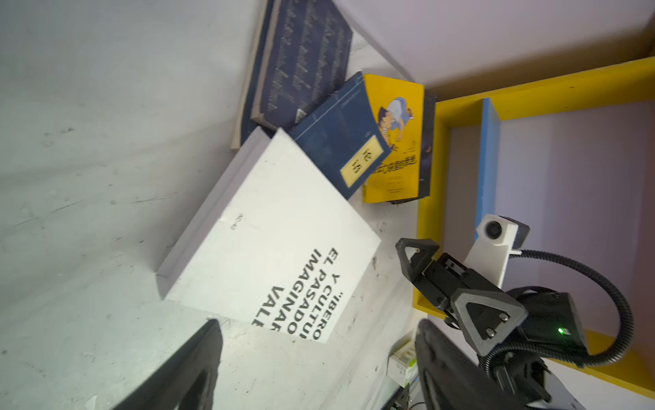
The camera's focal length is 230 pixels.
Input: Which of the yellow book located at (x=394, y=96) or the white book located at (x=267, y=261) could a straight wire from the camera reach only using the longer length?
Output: The yellow book
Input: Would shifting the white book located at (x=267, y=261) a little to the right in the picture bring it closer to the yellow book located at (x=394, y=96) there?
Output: Yes
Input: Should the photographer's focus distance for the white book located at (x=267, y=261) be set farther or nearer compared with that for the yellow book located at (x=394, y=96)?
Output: Nearer
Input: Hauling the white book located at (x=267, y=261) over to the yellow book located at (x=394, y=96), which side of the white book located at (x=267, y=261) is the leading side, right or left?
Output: Right
